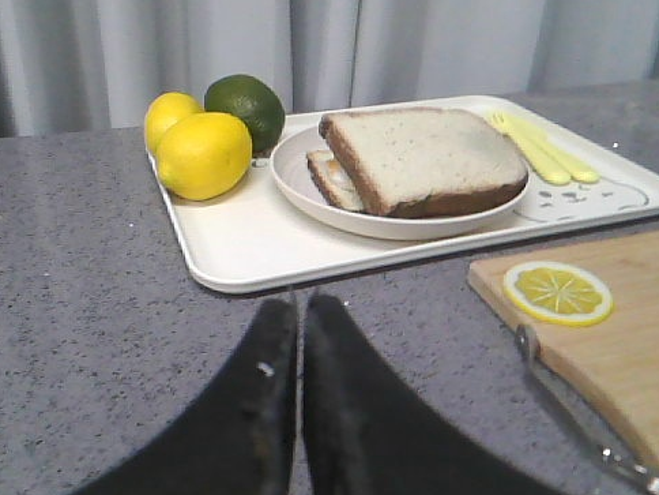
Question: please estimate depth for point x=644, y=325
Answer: Around 0.372m.

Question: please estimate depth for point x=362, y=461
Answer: Around 0.070m.

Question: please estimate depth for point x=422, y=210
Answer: Around 0.447m.

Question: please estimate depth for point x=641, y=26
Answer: Around 0.810m.

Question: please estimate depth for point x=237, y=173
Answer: Around 0.503m.

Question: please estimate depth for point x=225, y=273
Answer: Around 0.424m.

